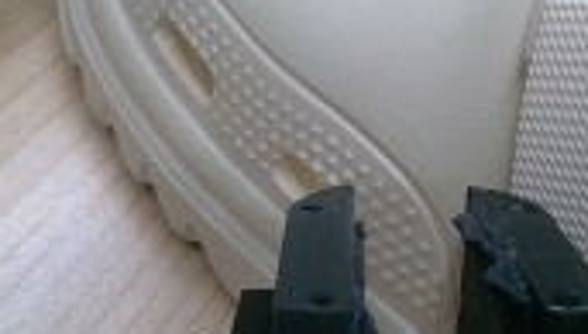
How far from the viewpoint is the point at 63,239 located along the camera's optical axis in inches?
6.04

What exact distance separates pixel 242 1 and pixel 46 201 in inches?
2.38

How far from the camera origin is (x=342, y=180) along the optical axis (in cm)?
11.5

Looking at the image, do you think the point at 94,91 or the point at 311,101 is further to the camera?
the point at 94,91

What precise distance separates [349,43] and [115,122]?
0.059 m

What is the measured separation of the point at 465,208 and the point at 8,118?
0.349ft

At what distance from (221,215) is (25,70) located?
0.217 ft

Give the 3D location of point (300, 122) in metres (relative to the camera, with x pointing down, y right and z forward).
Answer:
(-0.007, 0.001, 0.118)

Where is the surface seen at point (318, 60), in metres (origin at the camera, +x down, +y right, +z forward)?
(-0.016, 0.004, 0.120)

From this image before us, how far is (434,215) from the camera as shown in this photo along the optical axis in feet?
0.349

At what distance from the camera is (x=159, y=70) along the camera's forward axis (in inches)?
5.52

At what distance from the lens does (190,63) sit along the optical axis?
0.134 meters

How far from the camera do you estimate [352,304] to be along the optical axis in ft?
0.250

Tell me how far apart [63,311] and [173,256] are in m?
0.025

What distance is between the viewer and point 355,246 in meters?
0.090

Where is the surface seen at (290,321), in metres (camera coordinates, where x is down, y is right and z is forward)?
(0.016, 0.000, 0.076)

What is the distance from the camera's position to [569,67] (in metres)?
0.096

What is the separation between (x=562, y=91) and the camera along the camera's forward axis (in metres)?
0.096

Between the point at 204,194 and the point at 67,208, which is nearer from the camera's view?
the point at 204,194

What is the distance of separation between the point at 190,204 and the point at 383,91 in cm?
4.5

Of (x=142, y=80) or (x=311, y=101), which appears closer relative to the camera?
(x=311, y=101)
